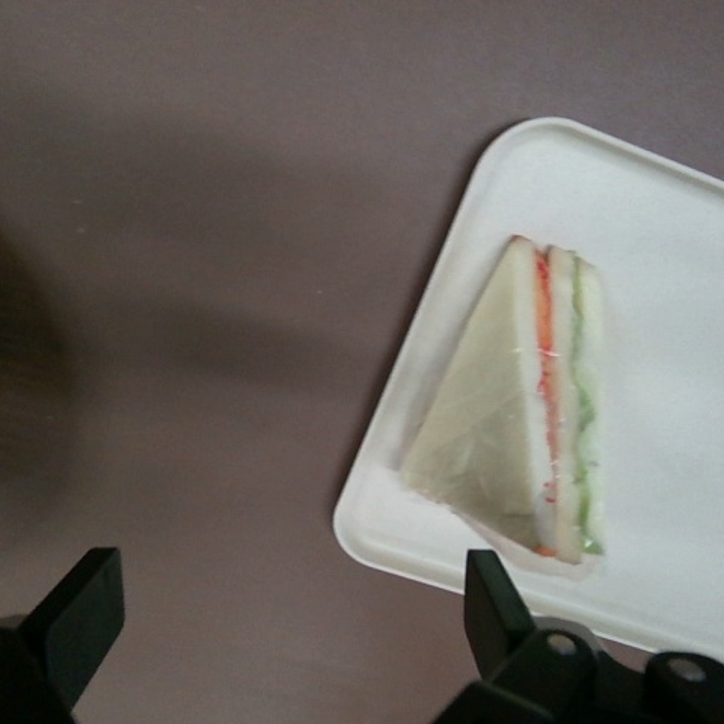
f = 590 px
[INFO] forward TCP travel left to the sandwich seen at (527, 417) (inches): 4
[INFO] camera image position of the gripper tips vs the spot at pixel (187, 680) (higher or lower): higher
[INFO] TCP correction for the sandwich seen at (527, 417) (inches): right by 4 and up by 1
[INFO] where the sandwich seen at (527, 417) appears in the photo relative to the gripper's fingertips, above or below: above
